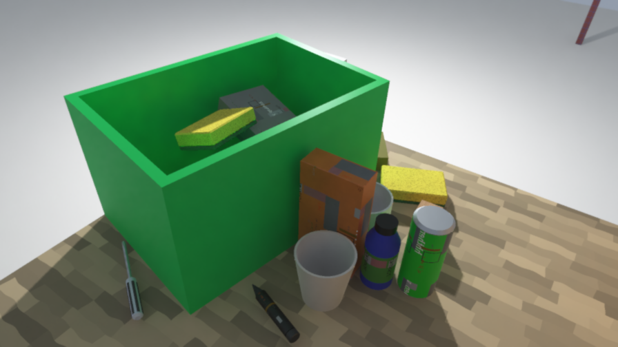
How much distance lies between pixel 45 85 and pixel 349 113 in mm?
2412

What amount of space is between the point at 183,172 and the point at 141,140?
0.868ft

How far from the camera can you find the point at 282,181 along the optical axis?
0.582 metres

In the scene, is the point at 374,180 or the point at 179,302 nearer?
the point at 374,180

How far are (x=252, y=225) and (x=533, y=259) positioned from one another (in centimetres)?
44.0

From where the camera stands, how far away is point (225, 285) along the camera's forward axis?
601mm

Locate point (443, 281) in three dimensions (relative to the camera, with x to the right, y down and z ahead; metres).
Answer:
(0.196, 0.158, 0.635)

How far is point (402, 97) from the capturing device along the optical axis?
247.2cm

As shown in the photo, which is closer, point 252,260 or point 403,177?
point 252,260

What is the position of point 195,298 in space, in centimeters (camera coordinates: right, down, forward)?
(-14.8, 16.3, 56.7)

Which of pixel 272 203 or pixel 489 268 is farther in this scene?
pixel 489 268

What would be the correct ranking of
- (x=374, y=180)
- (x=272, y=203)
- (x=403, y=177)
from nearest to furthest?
(x=374, y=180), (x=272, y=203), (x=403, y=177)

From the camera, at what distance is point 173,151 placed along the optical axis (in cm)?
74.1

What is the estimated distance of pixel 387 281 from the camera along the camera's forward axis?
2.002 feet

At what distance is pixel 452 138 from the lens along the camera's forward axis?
7.034ft

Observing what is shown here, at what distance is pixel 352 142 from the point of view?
0.661 meters

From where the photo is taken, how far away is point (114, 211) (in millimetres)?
653

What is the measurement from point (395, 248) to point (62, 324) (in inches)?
17.41

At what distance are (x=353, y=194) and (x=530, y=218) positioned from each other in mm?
392

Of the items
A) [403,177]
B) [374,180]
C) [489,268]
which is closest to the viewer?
[374,180]

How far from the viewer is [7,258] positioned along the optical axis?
1.457 meters

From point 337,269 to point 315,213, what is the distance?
0.087m

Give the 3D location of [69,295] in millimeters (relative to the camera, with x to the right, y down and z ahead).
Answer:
(-327, 167, 593)
